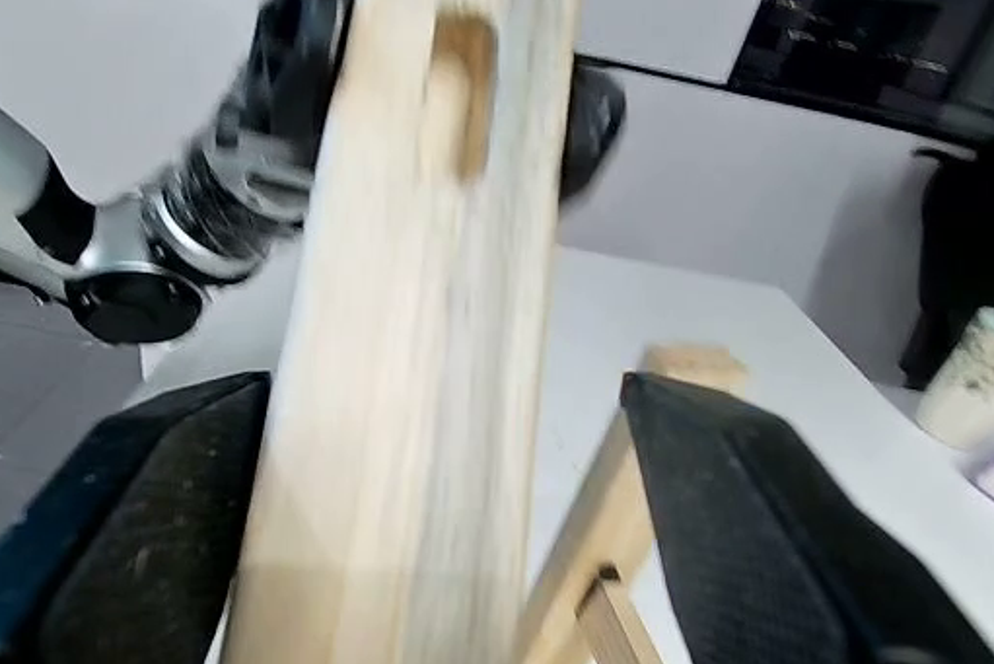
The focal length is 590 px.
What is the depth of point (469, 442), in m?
0.09
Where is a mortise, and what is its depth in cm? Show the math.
Pixel: (456, 117)
Edges: (449, 176), (470, 12)
Size in pixels = √((470 − 449)² + (176 − 12)²) = 165 px
Real size ≈ 2.8 cm
Distance from the camera = focal length × real size ÷ size in pixels = 590 × 2.8 ÷ 165 = 10.0 cm
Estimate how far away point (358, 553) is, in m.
0.08
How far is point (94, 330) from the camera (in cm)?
33.1
